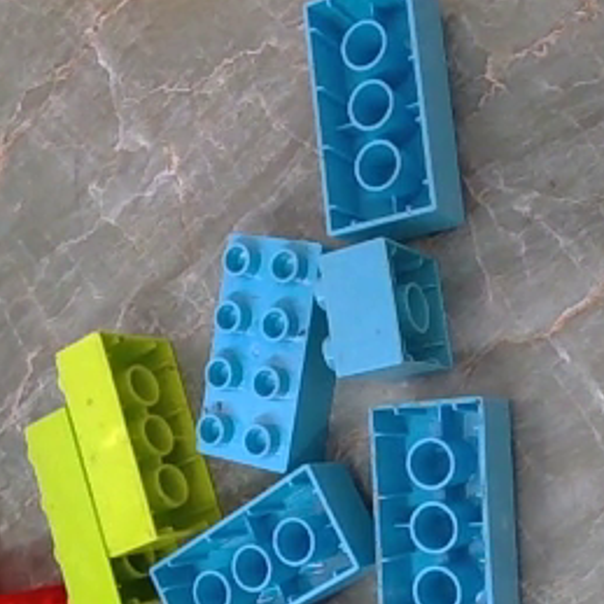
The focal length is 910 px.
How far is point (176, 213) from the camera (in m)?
0.291
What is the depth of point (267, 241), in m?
0.252
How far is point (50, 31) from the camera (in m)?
0.315
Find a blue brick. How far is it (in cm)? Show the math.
Position in the image: (378, 61)
Edges: (316, 112), (448, 97)
Apparent size = sqrt((448 - 316)**2 + (112 - 97)**2) = 133 px
Actual size ~ 3.5 cm
Depth = focal length * actual size / apparent size = 910 * 3.5 / 133 = 23.9 cm
